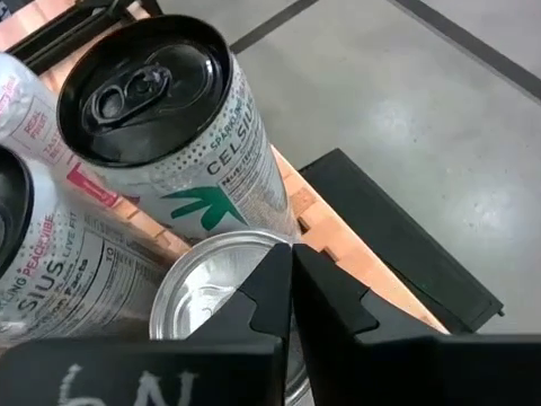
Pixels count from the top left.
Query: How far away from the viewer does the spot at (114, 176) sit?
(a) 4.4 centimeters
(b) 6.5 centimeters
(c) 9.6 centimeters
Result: c
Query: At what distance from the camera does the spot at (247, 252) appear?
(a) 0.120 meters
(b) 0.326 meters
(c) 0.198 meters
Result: a
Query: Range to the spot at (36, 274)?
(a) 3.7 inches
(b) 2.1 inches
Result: a
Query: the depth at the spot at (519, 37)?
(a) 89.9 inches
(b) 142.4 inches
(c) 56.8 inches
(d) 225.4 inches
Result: c
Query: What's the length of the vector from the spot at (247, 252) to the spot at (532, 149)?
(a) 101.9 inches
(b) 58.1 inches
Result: b
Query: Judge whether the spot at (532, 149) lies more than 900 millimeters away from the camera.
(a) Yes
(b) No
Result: a
